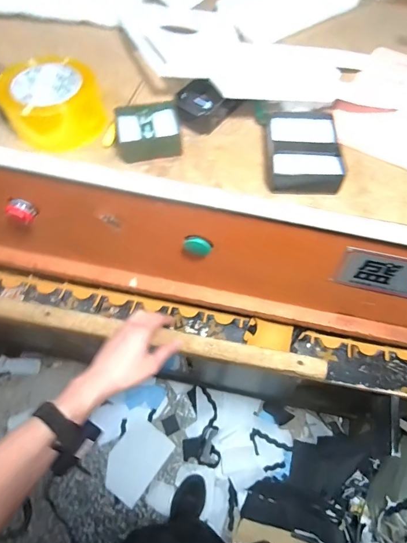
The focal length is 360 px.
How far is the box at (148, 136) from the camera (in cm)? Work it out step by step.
Opposite edges: (115, 134), (180, 134)
Real span ≈ 8.4 cm
Apparent span = 180 − 115 = 65 px
Distance = focal length × real span / apparent span = 360 × 8.4 / 65 = 46.5 cm
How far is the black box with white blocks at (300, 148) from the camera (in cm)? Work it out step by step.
Opposite edges: (305, 112), (305, 194)
Real span ≈ 10.3 cm
Apparent span = 194 − 112 = 82 px
Distance = focal length × real span / apparent span = 360 × 10.3 / 82 = 45.2 cm
